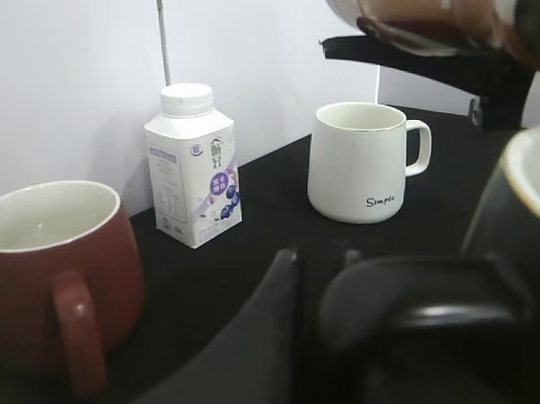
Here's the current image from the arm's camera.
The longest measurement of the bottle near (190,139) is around 12.9 centimeters.
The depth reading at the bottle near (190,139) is 35.1 centimeters.
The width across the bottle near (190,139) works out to 6.8 centimeters.
